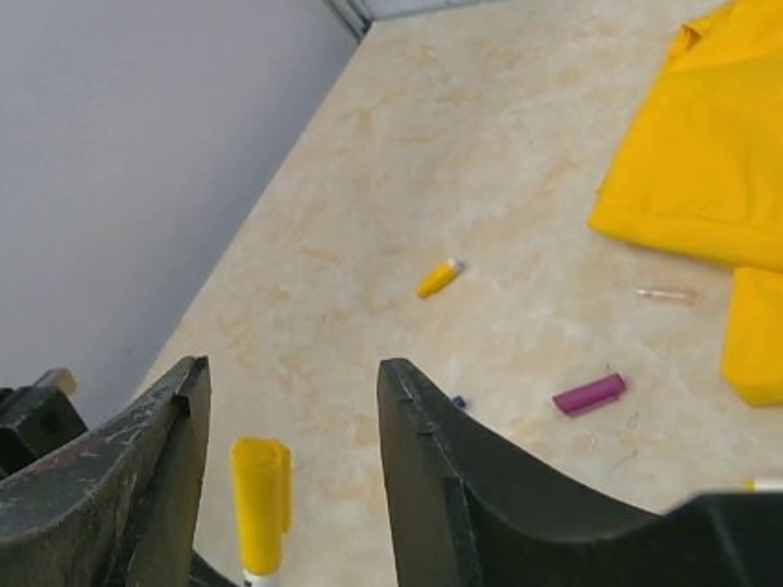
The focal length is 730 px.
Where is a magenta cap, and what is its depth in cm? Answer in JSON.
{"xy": [602, 390], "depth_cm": 42.5}
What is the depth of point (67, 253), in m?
0.77
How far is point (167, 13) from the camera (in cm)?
80.0
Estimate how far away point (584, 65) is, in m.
0.61
